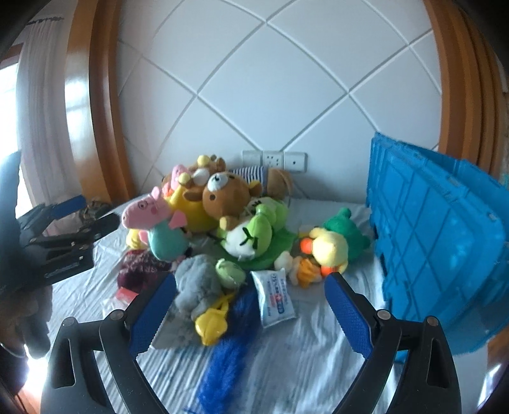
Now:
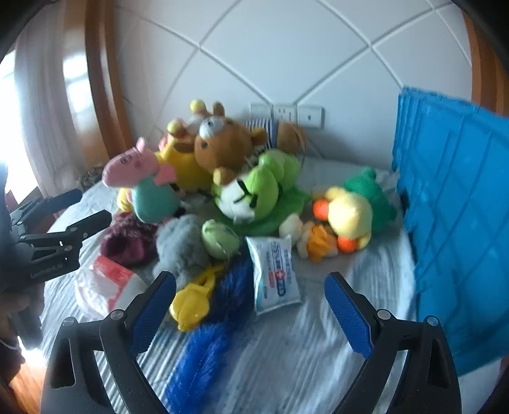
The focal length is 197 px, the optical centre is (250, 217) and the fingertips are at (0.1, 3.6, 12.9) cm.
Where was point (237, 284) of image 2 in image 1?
[247, 307]
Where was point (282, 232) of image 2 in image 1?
[276, 266]
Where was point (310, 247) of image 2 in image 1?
[300, 276]
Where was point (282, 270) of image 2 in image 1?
[280, 294]
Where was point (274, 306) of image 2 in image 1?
[276, 321]
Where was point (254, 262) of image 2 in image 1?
[258, 290]
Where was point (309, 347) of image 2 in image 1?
[306, 349]
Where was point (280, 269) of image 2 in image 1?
[279, 293]
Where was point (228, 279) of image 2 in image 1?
[239, 303]
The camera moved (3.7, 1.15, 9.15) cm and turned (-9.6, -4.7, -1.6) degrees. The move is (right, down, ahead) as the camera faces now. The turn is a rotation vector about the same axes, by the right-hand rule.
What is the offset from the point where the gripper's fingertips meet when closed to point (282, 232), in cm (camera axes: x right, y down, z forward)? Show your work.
In image 1: (276, 266)
Lens distortion: small
Corrected for the turn = (276, 266) rotated by (9.6, 4.7, 1.6) degrees = (291, 233)
Disparity in x = 291 − 282 = 9 px, too small to triangulate
Depth ≈ 34.2 cm
Right of the camera = (x − centre x) × depth / focal length = (282 − 250) × 34.2 / 197 = 5.6 cm
Down from the camera = (y − centre y) × depth / focal length = (232 − 217) × 34.2 / 197 = 2.6 cm
From the fingertips = (right, down, depth) − fingertips = (5.6, 2.6, 34.2) − (0.1, 3.6, 12.9) = (5.5, -1.0, 21.3) cm
If I closed now, would that point be between the fingertips? no
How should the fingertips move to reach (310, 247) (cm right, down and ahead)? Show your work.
In image 1: (300, 276)
Lens distortion: small
Corrected for the turn = (300, 276) rotated by (9.6, 4.7, 1.6) degrees = (314, 244)
Disparity in x = 314 − 310 = 4 px, too small to triangulate
Depth ≈ 32.1 cm
Right of the camera ≈ 10.3 cm
Down from the camera ≈ 5.2 cm
From the fingertips = (right, down, depth) − fingertips = (10.3, 5.2, 32.1) − (0.1, 3.6, 12.9) = (10.2, 1.6, 19.2) cm
If I closed now, would that point be between the fingertips? no
